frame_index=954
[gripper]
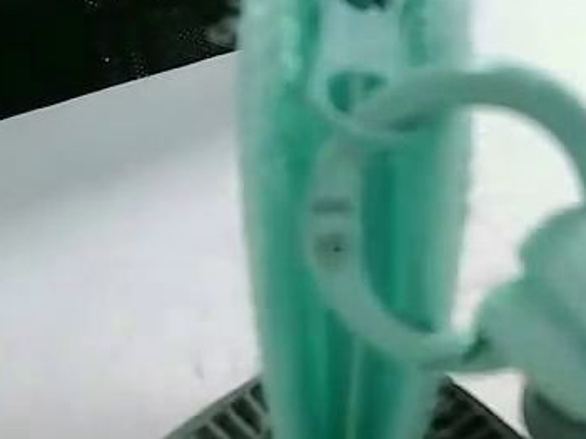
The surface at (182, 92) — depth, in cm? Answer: 46.3
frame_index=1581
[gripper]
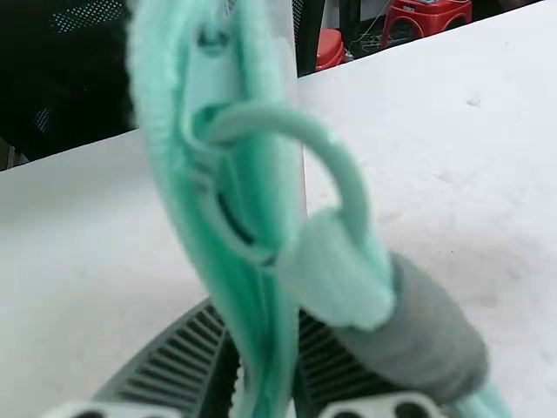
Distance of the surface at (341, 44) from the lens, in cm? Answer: 137.6
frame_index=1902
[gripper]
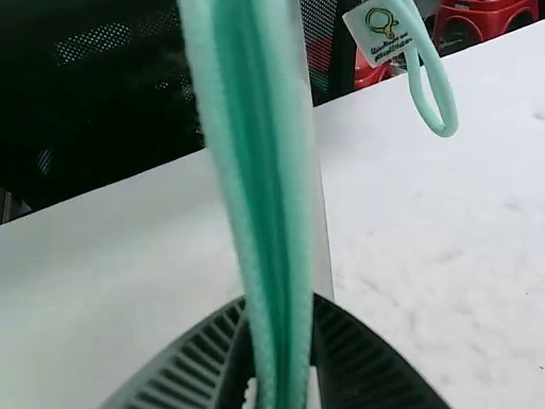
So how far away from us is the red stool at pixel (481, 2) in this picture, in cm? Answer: 152.3
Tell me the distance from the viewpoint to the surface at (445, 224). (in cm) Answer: 32.2
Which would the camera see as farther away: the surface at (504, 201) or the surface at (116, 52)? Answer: surface at (116, 52)
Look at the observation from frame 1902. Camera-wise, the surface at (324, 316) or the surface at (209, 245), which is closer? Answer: surface at (324, 316)
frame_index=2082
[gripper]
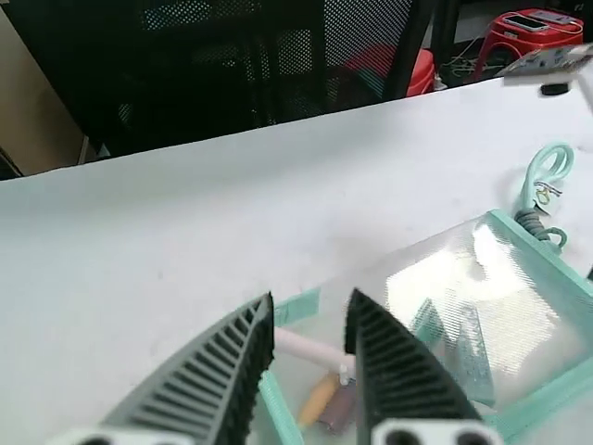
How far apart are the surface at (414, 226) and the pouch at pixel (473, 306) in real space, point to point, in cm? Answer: 8.2
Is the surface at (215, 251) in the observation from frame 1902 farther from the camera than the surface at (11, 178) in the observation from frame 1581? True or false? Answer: false
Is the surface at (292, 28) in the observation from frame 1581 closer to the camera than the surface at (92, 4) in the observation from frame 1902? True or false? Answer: false
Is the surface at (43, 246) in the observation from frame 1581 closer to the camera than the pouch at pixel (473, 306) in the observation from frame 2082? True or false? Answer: false
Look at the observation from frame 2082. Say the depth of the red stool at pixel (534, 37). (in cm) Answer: 140.4
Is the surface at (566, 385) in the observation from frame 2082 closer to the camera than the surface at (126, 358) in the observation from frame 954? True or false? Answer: true
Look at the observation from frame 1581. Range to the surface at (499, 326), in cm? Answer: 23.3
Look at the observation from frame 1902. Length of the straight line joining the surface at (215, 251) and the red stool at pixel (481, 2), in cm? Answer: 153.1
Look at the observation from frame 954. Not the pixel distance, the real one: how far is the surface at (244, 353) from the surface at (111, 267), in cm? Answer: 8.6
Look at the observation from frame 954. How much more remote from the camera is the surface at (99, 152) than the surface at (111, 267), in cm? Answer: 7.3
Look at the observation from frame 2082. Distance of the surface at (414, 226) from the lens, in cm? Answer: 33.5
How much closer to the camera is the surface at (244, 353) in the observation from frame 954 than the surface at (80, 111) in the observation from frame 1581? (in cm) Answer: 19.7
